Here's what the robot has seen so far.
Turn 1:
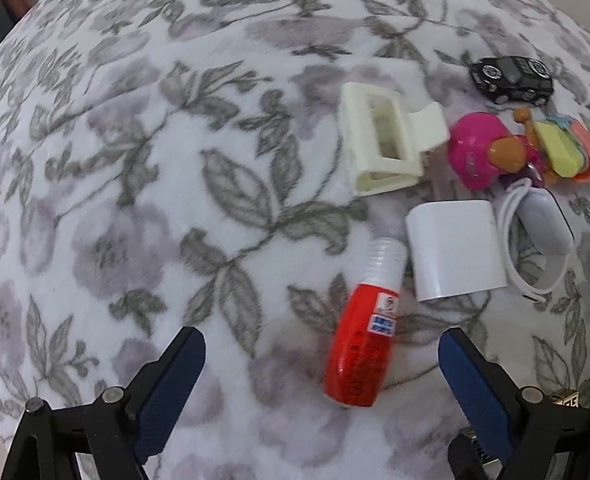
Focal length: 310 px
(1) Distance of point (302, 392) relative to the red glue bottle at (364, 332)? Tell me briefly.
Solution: They're about 4.4 cm apart.
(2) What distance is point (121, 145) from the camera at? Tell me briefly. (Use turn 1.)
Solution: Around 17.0 cm.
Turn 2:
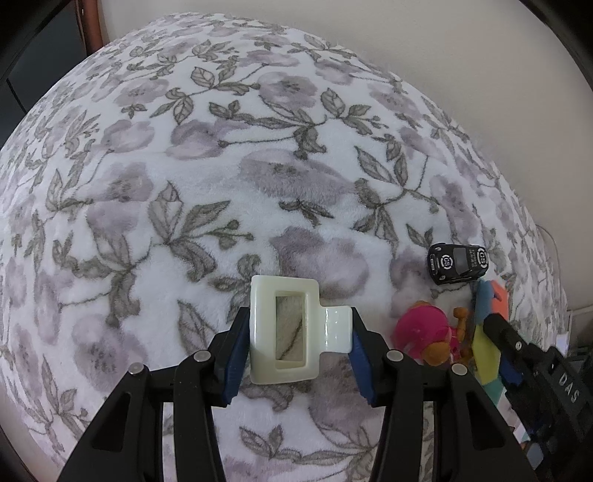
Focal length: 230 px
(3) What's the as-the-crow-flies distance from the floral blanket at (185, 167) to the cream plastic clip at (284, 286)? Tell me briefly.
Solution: My estimate is 11.4 cm.
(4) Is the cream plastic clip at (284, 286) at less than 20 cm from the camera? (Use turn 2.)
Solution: yes
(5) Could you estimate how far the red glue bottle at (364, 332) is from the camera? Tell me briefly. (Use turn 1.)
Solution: Somewhere near 11.9 cm.
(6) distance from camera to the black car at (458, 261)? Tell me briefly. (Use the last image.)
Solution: The depth is 14.7 cm.
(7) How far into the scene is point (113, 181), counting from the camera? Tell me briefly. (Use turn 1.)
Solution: 16.5 cm, roughly.
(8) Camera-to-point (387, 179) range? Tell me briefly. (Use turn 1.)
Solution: It's about 13.6 cm away.
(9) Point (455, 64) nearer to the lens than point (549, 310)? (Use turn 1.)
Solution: no
